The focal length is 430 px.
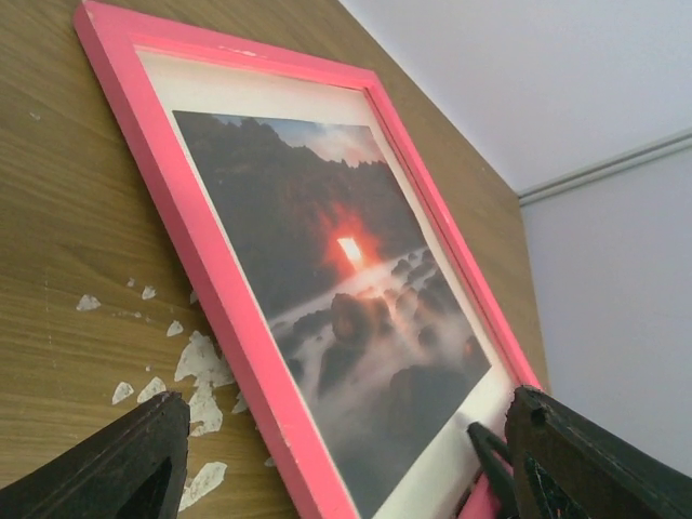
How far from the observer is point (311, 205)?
0.358 m

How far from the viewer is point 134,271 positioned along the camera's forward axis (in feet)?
0.824

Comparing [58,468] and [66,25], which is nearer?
[58,468]

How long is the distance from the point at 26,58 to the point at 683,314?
0.891 meters

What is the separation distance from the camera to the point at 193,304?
0.275 m

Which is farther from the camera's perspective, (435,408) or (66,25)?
(435,408)

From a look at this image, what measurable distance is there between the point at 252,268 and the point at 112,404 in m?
0.114

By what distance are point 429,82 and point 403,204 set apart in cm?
30.0

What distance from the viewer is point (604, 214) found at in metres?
0.829

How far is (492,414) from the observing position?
1.477 feet

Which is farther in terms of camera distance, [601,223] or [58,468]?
[601,223]

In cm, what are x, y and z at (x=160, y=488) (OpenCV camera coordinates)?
(-3.6, 4.4, 8.2)

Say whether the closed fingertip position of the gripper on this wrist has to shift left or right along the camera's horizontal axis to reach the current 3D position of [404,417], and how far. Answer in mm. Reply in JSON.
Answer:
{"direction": "right", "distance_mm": 49}

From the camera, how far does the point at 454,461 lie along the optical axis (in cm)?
37.4

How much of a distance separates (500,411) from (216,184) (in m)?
0.378

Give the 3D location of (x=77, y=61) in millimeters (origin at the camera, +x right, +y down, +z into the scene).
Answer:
(-164, -125, 258)

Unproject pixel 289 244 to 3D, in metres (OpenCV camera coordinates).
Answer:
(-0.042, -0.015, 0.323)

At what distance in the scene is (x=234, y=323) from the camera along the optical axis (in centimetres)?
23.9

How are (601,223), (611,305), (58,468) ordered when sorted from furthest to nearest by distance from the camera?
(601,223) > (611,305) > (58,468)

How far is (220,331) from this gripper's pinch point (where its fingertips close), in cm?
16.5

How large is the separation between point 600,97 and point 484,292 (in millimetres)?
428

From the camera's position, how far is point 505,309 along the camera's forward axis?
0.681 metres

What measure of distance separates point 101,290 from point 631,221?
2.900ft

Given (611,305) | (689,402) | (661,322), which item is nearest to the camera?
(689,402)

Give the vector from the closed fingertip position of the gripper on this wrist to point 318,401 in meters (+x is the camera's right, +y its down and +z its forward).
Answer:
(-0.018, 0.060, 0.194)

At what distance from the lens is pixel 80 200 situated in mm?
239

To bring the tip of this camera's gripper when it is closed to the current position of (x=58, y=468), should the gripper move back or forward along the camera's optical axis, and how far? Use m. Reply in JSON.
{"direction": "back", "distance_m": 0.034}
